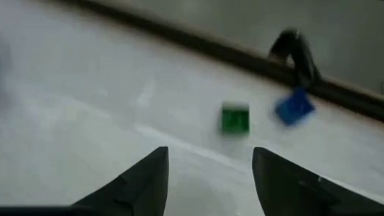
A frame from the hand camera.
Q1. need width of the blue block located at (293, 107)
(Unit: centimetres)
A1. 4.0 cm

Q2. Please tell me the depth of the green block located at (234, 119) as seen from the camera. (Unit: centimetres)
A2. 27.7 cm

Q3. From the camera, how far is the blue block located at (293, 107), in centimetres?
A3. 27.1 cm

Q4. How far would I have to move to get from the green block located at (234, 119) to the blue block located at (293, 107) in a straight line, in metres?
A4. 0.068 m

